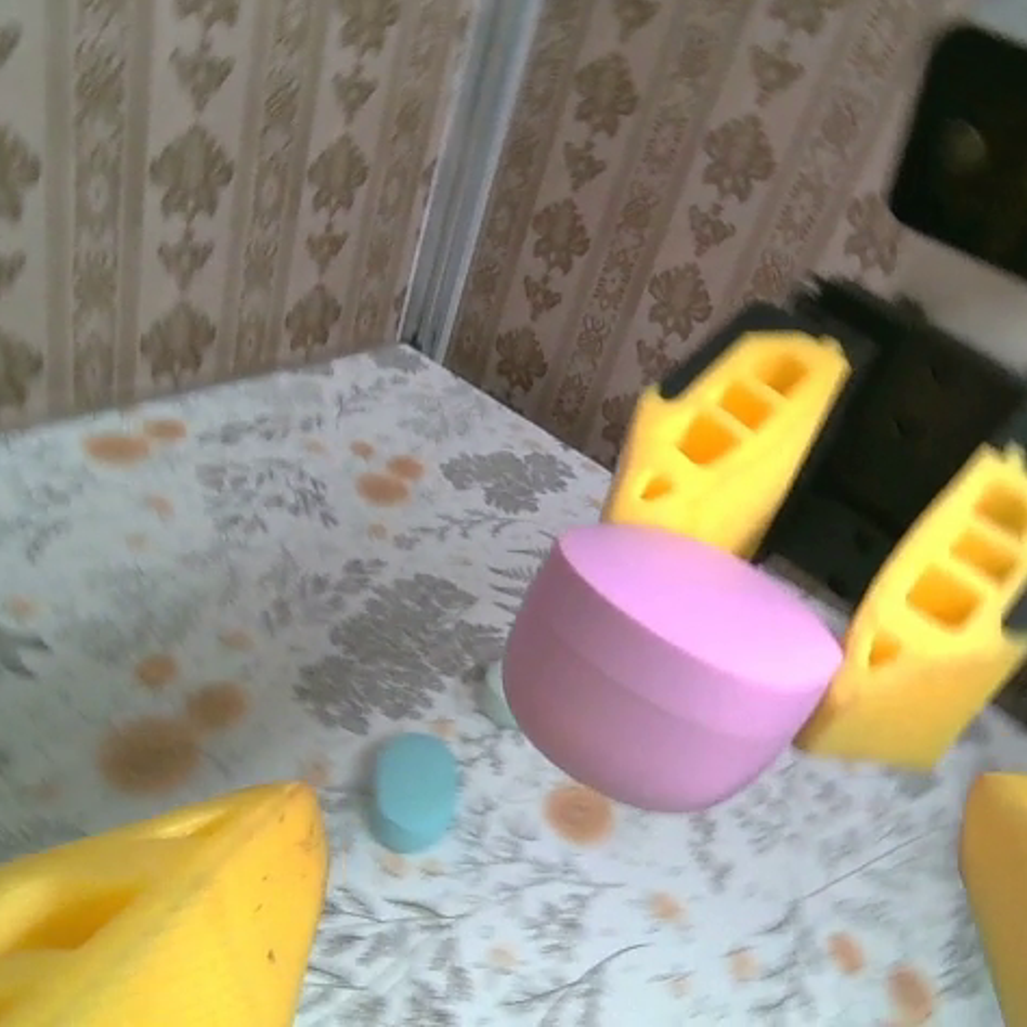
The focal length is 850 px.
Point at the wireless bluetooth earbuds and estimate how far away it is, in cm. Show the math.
Position in the image: (414, 789)
Edges: (413, 733), (413, 852)
Span in pixels = 852 - 733 = 119 px
Actual span: about 5.9 cm
Distance from the camera = focal length * actual span / span in pixels = 850 * 5.9 / 119 = 42.1 cm
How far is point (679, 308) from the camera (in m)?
0.791
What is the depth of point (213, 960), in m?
0.069
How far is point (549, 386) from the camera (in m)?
0.889
